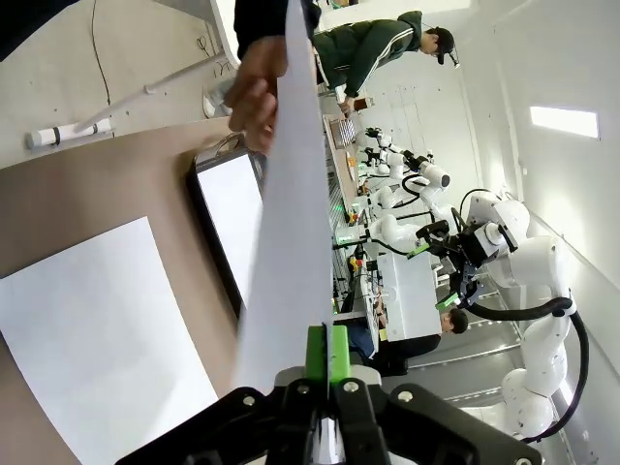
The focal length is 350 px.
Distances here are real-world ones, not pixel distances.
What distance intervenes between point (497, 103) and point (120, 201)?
416.3 cm

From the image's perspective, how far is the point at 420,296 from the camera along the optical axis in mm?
2222

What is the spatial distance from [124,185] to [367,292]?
216.0 centimetres

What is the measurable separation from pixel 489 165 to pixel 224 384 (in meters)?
4.646

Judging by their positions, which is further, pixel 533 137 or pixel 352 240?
pixel 533 137

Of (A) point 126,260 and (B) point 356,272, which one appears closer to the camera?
(A) point 126,260

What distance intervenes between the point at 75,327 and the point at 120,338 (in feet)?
0.180

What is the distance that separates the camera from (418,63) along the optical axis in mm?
4181

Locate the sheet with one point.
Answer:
(286, 223)

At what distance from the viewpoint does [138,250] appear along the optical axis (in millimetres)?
333

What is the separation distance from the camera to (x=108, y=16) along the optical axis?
54.68 inches

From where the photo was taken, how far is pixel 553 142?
2546 mm

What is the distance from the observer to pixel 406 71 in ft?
13.886

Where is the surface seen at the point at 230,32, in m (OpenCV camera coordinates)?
(-0.179, -0.462, 0.689)

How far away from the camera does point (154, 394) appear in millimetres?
304

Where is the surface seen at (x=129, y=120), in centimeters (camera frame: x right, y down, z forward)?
(-88.9, -57.1, 151.4)

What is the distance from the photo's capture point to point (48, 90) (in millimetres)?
1049

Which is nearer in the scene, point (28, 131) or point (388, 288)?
point (28, 131)
